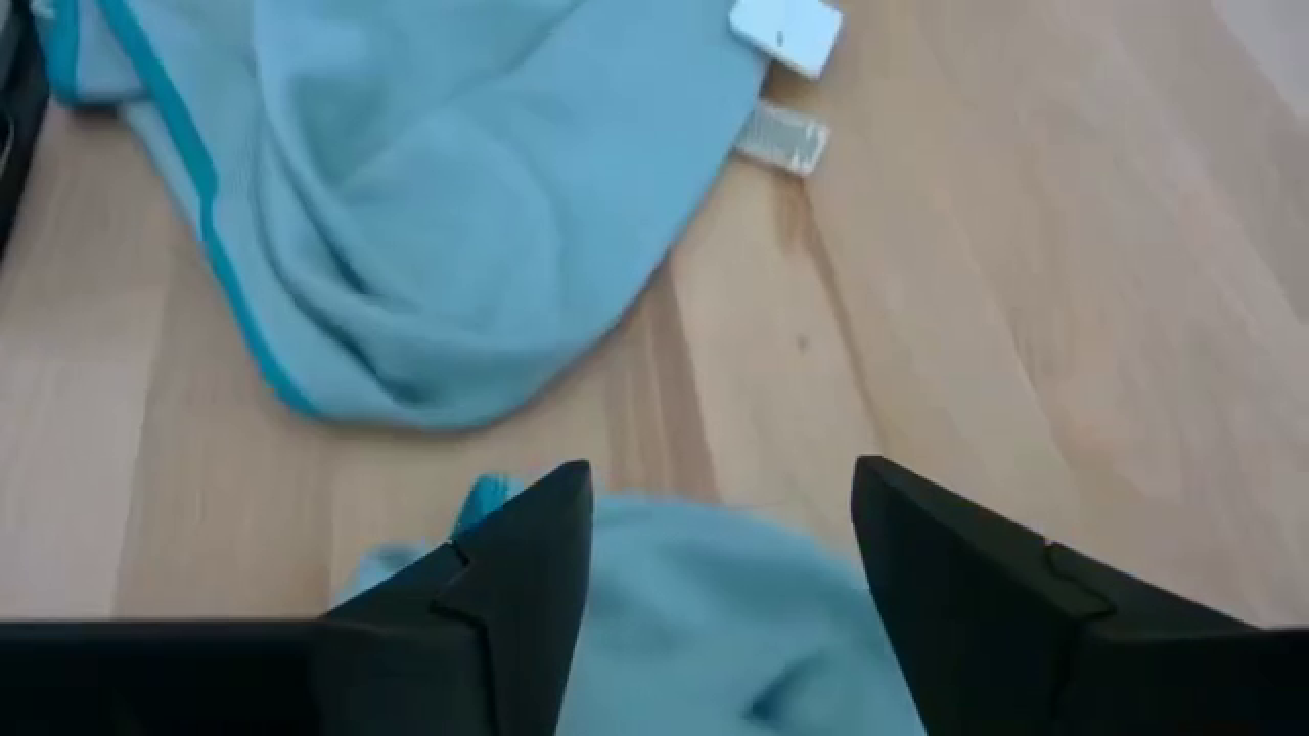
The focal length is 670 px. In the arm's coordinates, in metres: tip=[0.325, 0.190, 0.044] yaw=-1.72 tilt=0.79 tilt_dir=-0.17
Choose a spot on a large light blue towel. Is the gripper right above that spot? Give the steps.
Large light blue towel: at (450, 185)
Going straight down, the gripper lands at: (702, 531)
Offset right in the image ≈ -0.066 m
Offset up in the image ≈ 0.093 m
Image right, in the arm's axes = (cos(yaw), sin(yaw)) = (cos(-1.72), sin(-1.72)) = (-0.149, -0.989)
Image up, in the arm's axes = (-sin(yaw), cos(yaw)) = (0.989, -0.149)
Move = offset right × image right + offset up × image up = -0.066 × (-0.149, -0.989) + 0.093 × (0.989, -0.149) = (0.102, 0.051) m
Target = tip + move = (0.325, 0.190) + (0.102, 0.051) = (0.427, 0.241) m
Distance to move = √(0.102² + 0.051²) = 0.114 m
Lined up (within 0.02 m)? 0.114 ≥ 0.02, so no
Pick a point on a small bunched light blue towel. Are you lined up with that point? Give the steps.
Small bunched light blue towel: at (675, 614)
Going straight down, the gripper lands at: (702, 531)
Offset right in the image ≈ -0.005 m
Offset up in the image ≈ -0.018 m
Image right, in the arm's axes = (cos(yaw), sin(yaw)) = (cos(-1.72), sin(-1.72)) = (-0.149, -0.989)
Image up, in the arm's axes = (-sin(yaw), cos(yaw)) = (0.989, -0.149)
Move = offset right × image right + offset up × image up = -0.005 × (-0.149, -0.989) + (-0.018) × (0.989, -0.149) = (-0.017, 0.008) m
Target = tip + move = (0.325, 0.190) + (-0.017, 0.008) = (0.308, 0.198) m
Distance to move = √((-0.017)² + 0.008²) = 0.019 m
Lined up (within 0.02 m)? 0.019 < 0.02, so yes
